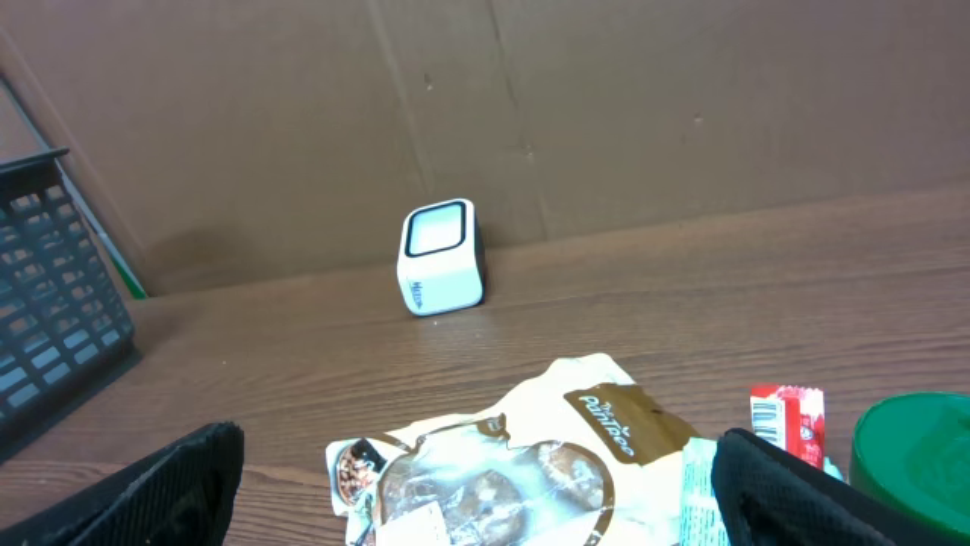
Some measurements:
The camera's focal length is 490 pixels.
To bring the tool in line with the cream snack bag @ (543, 470), nudge it right.
Looking down the gripper's axis, the fingertips are behind the cream snack bag @ (543, 470) by 143mm.
From the end effector fingertips to the green-lidded bottle @ (911, 442) it is 178mm.
